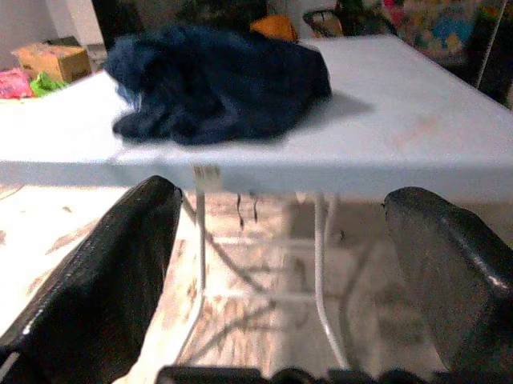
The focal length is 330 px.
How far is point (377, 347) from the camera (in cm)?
88.2
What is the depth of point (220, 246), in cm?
124.4
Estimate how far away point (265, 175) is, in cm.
33.6
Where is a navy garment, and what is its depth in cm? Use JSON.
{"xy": [207, 86], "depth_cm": 38.9}
